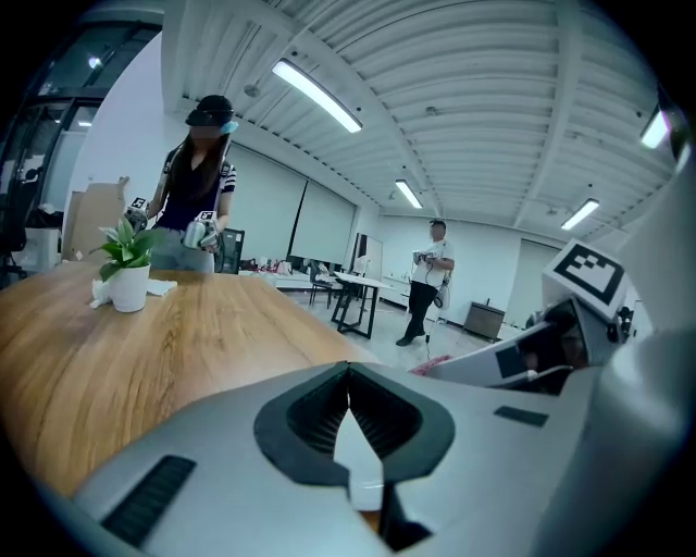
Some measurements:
- the point at (239, 219) camera distance: 9 ft
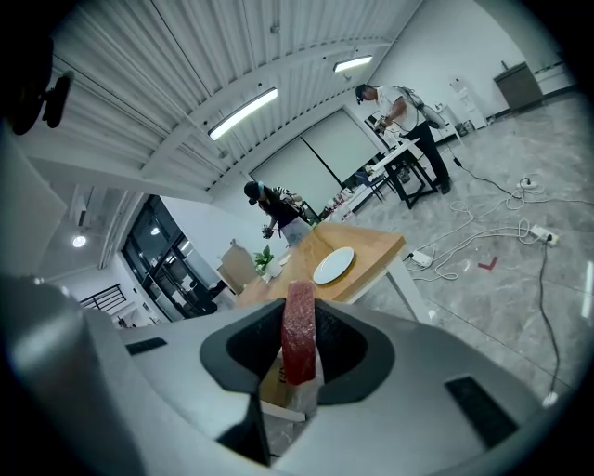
- the point at (221, 187) camera distance: 11 ft
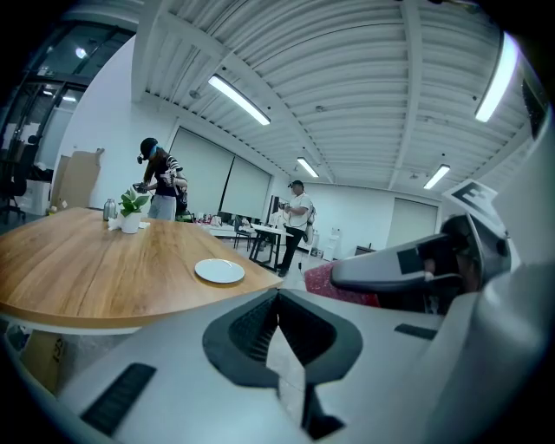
- the point at (205, 178) camera distance: 11 ft
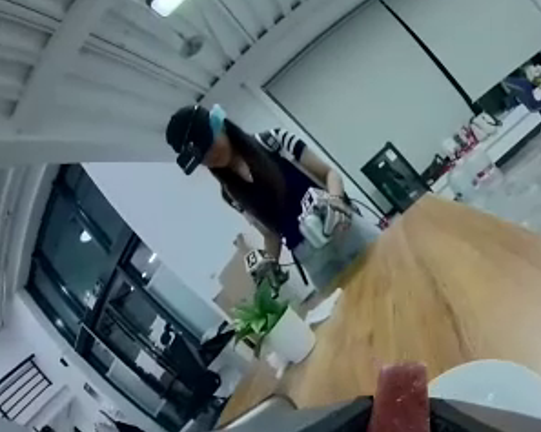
- the point at (500, 146) camera distance: 8 ft
